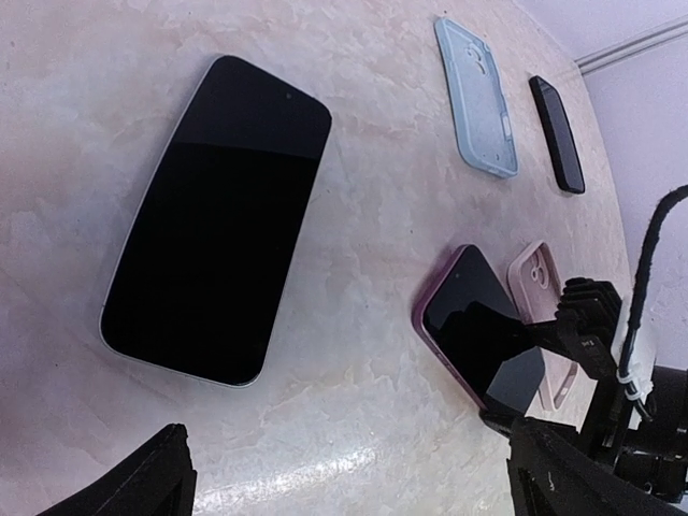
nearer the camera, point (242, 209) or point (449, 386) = point (242, 209)
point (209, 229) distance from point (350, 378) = 10.1 cm
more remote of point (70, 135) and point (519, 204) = point (519, 204)
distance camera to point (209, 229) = 14.8 cm
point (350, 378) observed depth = 18.7 cm
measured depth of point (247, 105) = 16.5 cm
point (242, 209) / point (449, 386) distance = 16.7 cm
